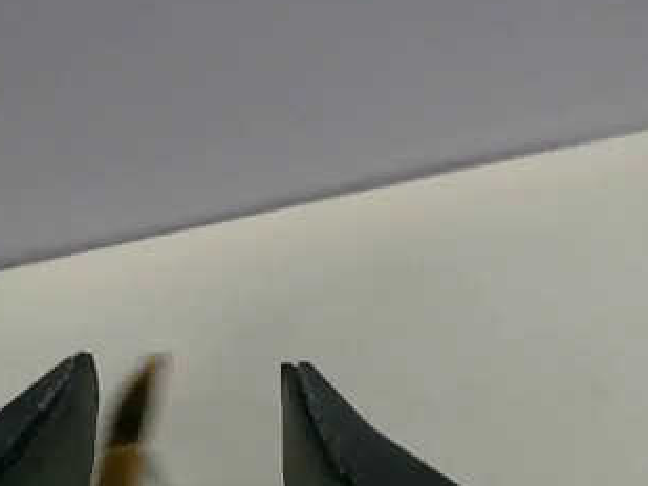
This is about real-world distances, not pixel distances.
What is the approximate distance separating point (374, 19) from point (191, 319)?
17.7cm

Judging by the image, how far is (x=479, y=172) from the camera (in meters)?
0.49

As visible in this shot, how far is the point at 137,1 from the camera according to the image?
0.32 m

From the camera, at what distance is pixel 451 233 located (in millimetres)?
467

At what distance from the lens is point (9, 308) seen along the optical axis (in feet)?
1.40

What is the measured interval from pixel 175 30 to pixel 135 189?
11.0 centimetres

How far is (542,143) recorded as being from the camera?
49.8 cm

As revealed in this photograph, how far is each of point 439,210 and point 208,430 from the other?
0.586ft

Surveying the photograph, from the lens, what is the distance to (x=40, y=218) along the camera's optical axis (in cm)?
42.1

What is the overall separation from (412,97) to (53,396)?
0.34m

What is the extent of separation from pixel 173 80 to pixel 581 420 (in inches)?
10.16

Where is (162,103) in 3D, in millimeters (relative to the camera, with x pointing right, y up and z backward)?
(-75, 64, -375)

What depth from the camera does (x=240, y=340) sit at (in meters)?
0.43

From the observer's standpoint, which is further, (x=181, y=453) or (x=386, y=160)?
(x=386, y=160)

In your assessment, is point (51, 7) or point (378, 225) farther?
point (378, 225)

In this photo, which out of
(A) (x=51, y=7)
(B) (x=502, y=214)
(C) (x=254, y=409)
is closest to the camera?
(A) (x=51, y=7)

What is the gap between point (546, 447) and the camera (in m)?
0.41

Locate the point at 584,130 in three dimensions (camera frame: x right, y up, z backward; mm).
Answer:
(149, 64, -499)

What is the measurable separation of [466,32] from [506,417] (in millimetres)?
188

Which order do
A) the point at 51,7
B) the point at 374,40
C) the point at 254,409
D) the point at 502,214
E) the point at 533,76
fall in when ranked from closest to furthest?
the point at 51,7 → the point at 374,40 → the point at 254,409 → the point at 533,76 → the point at 502,214

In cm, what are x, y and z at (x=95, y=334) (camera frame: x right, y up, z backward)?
(-12.1, -4.8, -42.3)

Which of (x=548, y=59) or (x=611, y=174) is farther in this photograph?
(x=611, y=174)

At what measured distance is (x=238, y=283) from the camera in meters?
0.44
